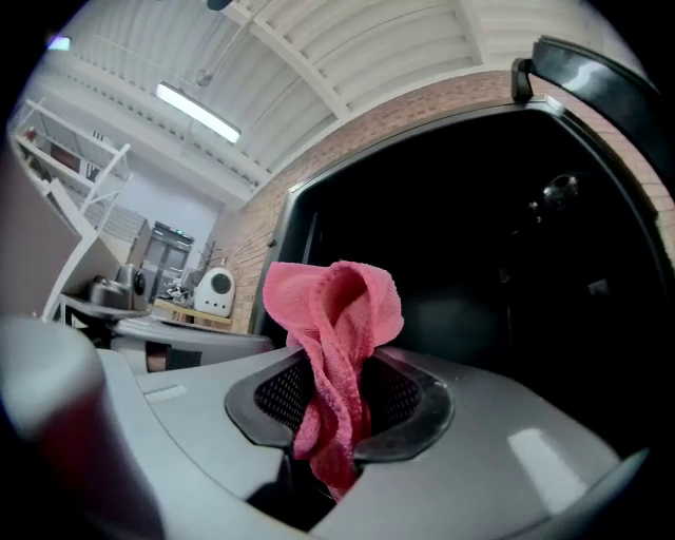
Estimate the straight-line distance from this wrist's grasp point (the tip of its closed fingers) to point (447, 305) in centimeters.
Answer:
32.4

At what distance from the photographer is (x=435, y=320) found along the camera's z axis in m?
0.319

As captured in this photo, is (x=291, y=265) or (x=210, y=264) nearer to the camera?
(x=291, y=265)

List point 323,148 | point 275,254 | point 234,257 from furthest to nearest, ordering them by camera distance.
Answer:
point 234,257, point 323,148, point 275,254

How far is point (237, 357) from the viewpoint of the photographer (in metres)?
0.078

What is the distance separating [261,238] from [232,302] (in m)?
0.605

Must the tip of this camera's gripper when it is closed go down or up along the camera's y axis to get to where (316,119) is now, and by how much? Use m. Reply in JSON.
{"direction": "up", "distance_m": 1.740}

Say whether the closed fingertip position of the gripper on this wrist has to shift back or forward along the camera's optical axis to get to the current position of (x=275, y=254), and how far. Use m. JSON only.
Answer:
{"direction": "forward", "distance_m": 0.084}

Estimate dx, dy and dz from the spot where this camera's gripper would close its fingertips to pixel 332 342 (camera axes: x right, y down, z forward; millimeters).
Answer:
(3, -14, -28)

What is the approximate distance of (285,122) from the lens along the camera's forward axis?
57.79 inches

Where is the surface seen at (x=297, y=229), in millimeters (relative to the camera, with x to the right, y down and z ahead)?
(-59, -52, 216)

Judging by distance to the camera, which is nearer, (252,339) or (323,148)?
(252,339)

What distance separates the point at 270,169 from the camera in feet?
6.984

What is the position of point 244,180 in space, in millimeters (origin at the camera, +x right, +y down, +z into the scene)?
(-1613, -1447, 2260)

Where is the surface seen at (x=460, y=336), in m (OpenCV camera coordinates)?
(0.254, 0.148, 0.274)

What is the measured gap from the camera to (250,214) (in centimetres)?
182.3

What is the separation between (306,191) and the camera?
21.1cm

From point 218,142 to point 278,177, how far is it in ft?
3.921

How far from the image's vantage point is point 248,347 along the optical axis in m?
0.086

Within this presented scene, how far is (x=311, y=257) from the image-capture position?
0.223 meters

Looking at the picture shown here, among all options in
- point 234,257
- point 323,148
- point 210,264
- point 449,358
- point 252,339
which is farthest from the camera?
point 210,264

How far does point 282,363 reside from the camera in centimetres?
6.5

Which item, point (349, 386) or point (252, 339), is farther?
point (252, 339)

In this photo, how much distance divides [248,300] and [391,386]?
1.227 metres

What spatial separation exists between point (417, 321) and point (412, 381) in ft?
1.108

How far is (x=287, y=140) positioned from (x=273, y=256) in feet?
7.484

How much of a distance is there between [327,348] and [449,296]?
347mm
